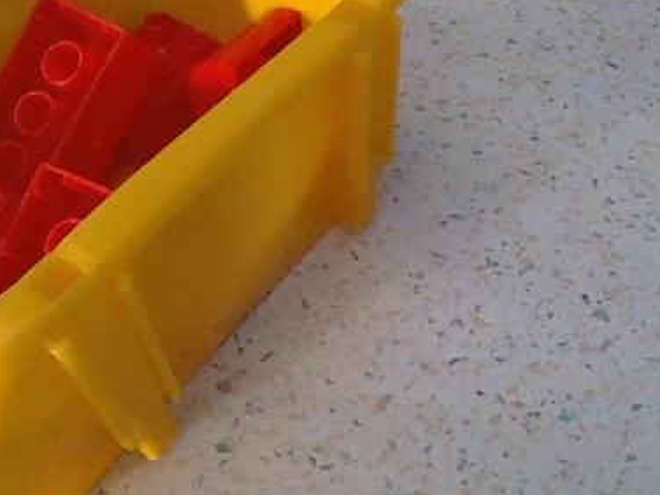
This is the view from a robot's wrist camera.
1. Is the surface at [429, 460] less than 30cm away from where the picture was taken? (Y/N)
Y
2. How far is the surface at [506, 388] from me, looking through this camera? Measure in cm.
The surface at [506, 388] sits about 18.4cm away.
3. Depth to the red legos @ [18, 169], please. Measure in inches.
Approximately 7.9in.
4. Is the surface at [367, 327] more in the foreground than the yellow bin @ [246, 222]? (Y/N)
N
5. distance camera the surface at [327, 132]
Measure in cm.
That's 17.5cm.
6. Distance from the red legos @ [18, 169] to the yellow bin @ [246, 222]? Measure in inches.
About 3.1in, straight-line.
